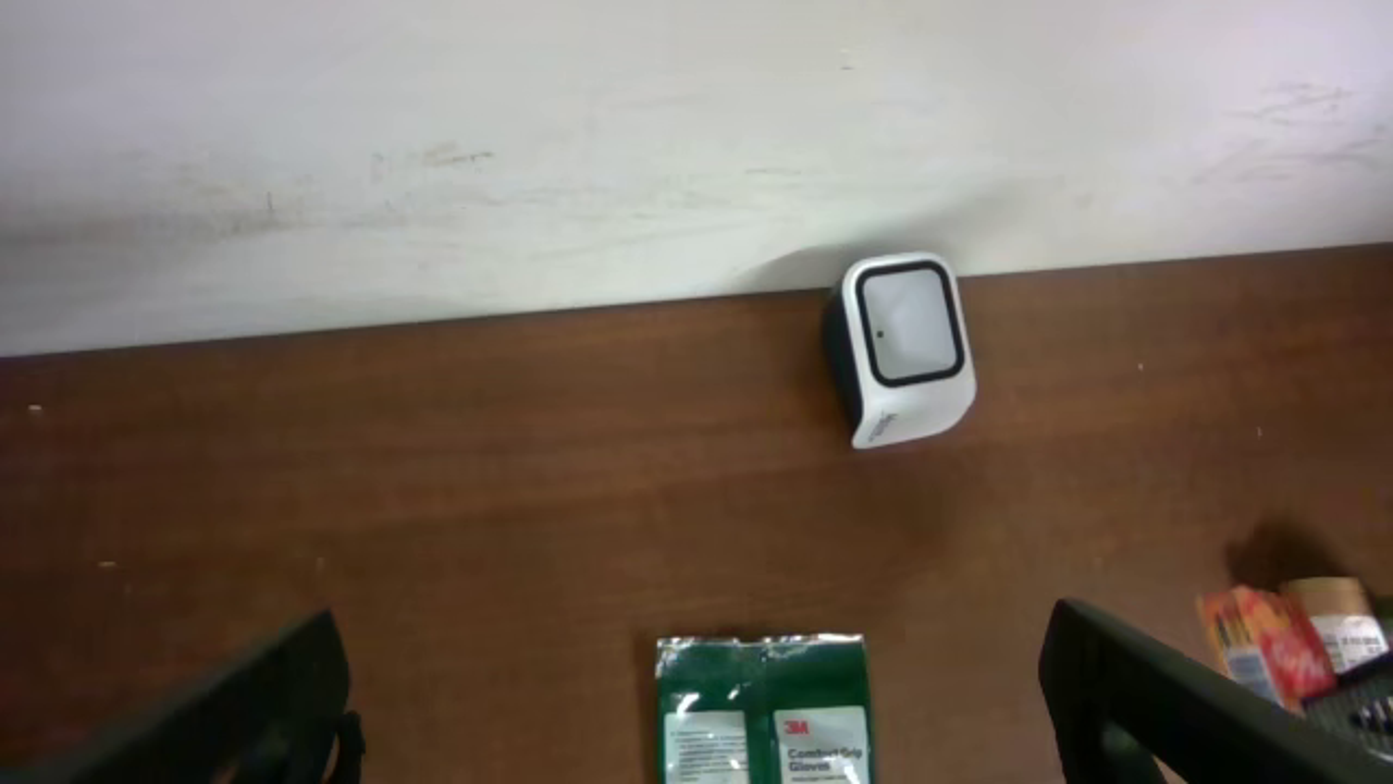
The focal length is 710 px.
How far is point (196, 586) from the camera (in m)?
0.44
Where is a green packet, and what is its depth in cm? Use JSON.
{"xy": [762, 700], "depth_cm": 45.4}
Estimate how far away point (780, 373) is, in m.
0.56
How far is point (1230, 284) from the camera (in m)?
0.66
